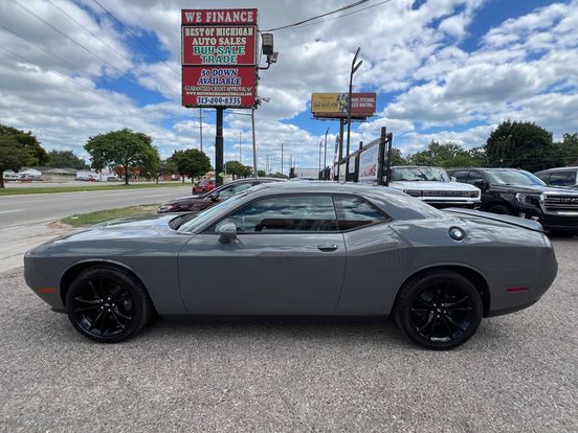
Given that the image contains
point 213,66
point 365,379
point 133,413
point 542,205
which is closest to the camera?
point 133,413

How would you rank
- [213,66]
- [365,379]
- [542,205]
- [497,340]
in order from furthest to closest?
[213,66] → [542,205] → [497,340] → [365,379]

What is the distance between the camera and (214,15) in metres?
11.9

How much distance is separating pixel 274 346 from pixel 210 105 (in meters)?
12.2

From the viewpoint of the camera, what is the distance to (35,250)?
2703 millimetres

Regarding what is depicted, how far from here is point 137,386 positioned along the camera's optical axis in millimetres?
2167

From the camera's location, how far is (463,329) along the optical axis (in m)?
2.68

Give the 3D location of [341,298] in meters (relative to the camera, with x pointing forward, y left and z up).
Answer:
(2.60, -0.44, -0.68)

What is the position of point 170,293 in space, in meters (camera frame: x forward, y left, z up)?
(2.59, 1.00, -0.65)

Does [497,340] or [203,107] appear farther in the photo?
[203,107]

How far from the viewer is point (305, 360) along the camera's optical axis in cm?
248

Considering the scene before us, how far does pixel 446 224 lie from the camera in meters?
2.69

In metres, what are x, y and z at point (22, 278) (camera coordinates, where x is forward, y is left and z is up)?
(4.26, 3.73, -0.87)

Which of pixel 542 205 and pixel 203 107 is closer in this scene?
pixel 542 205

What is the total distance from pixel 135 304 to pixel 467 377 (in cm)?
268

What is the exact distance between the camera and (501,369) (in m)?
2.44

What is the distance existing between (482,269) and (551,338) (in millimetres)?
1099

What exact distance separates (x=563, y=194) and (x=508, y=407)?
22.4ft

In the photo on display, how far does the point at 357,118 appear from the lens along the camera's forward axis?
59.7m

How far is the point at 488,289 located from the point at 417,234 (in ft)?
2.57

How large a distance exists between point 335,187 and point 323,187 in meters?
0.12

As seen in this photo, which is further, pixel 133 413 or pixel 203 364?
pixel 203 364

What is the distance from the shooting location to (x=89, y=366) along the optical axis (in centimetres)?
237
